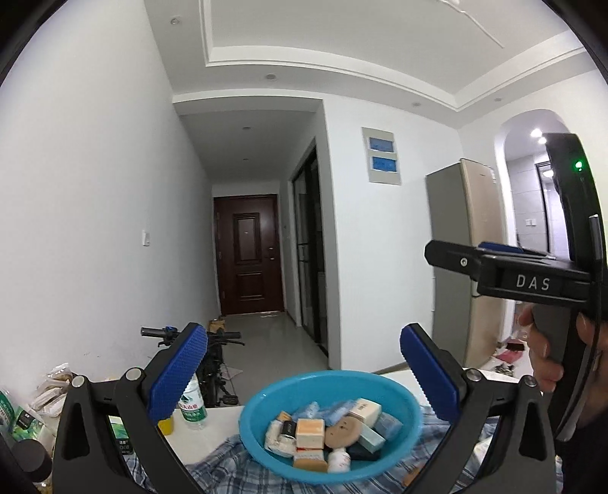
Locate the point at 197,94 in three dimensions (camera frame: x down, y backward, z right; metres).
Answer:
(-1.303, -1.395, -0.850)

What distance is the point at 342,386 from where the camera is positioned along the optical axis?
1.652ft

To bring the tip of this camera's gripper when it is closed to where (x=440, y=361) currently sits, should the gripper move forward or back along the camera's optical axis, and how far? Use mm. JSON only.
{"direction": "back", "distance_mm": 54}

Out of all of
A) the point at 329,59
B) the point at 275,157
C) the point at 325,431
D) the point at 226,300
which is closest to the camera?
the point at 325,431

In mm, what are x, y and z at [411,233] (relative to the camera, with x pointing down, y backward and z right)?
(-194, -1828, 916)

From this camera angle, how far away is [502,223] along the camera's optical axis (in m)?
1.532

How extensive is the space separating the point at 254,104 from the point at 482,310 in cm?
255.4

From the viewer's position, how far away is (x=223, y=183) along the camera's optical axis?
4002 millimetres

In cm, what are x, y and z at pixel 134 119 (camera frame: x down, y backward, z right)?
(-72.6, -82.5, -89.1)

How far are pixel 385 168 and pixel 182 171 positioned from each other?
1.857 m

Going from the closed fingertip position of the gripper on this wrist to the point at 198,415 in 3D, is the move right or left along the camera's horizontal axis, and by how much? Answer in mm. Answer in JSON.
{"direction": "left", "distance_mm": 238}

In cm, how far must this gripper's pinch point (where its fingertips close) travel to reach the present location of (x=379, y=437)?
38.8

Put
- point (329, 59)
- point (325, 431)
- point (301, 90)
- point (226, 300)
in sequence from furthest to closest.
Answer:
1. point (226, 300)
2. point (301, 90)
3. point (329, 59)
4. point (325, 431)

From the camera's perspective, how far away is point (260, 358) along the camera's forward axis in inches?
91.55

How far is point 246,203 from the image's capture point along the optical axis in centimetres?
413.2

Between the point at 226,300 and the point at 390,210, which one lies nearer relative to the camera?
the point at 390,210

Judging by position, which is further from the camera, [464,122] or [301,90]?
[464,122]

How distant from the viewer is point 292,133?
92.19 inches

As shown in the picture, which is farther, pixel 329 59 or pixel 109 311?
pixel 329 59

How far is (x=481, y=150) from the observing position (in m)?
1.770

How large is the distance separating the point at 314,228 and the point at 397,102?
64.43 inches

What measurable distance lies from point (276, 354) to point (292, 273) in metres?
1.364

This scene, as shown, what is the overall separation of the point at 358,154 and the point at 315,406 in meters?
1.754

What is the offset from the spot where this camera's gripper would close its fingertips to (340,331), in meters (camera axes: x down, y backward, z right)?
(0.544, -1.591, 0.285)

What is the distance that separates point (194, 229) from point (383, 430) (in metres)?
2.670

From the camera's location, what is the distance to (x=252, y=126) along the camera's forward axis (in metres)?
2.121

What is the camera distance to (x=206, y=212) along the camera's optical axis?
3.400 meters
